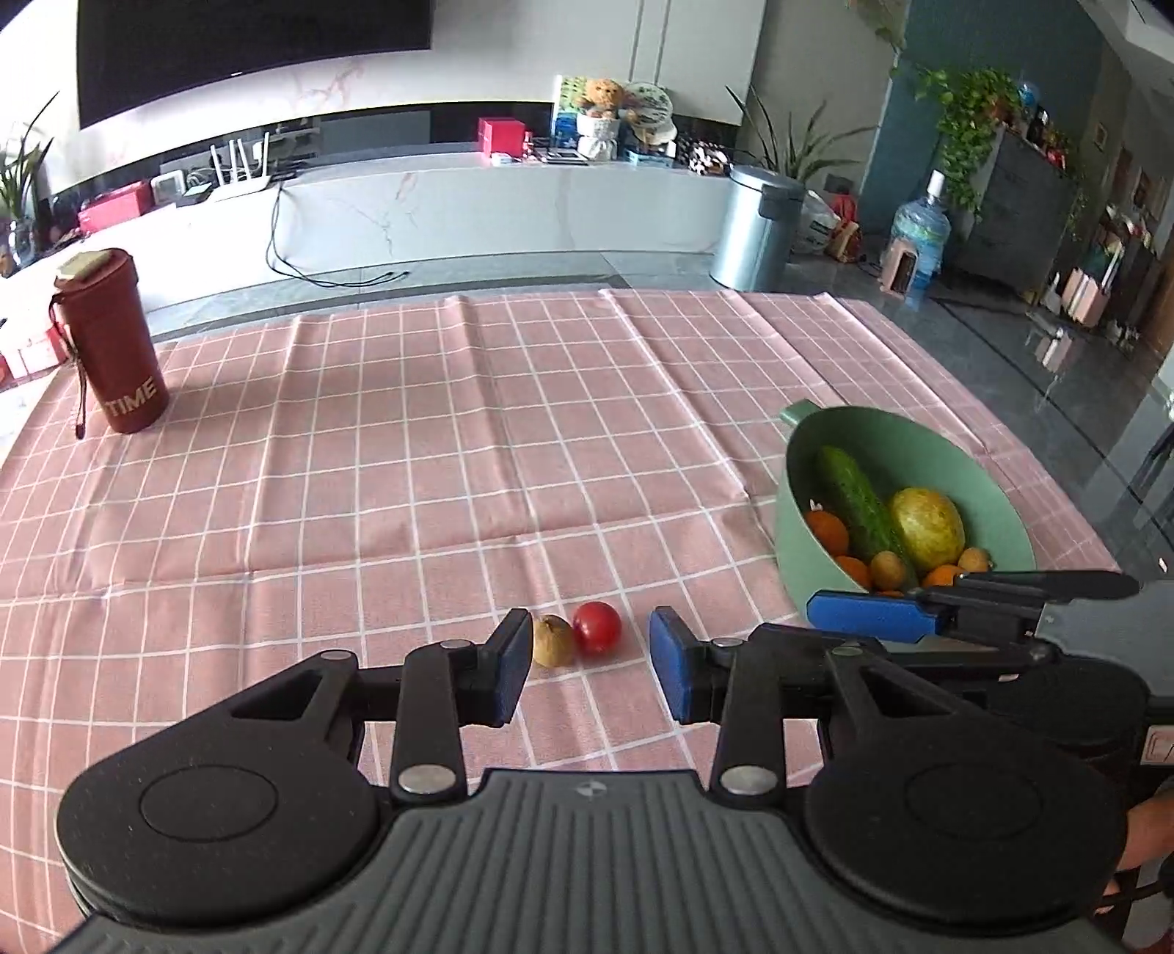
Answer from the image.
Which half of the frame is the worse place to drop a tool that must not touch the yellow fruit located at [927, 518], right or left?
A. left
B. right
B
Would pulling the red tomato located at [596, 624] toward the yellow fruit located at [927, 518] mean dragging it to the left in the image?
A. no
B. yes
A
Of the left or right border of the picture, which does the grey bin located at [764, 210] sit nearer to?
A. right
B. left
A
